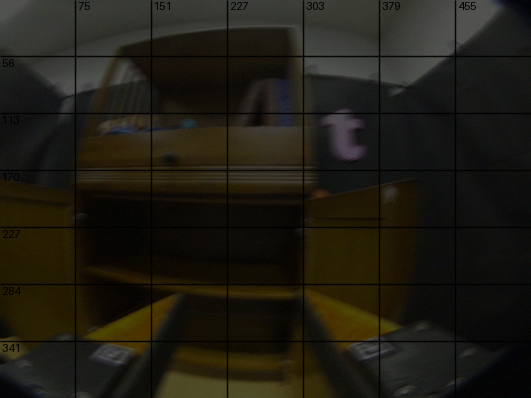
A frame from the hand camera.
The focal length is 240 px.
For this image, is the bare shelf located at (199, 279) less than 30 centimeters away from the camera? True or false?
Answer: false
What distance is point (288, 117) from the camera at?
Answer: ~70.6 centimeters
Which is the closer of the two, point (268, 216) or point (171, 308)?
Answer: point (171, 308)
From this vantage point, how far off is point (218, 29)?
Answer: ~51.3 centimeters
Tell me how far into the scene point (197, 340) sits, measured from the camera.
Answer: ~59.5 centimeters
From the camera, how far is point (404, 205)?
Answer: ~16.8 centimeters
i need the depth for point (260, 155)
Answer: ~44.4 centimeters
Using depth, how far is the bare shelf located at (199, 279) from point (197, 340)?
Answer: ~31.0 centimeters
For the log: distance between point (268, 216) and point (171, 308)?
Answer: ~72.1 centimeters
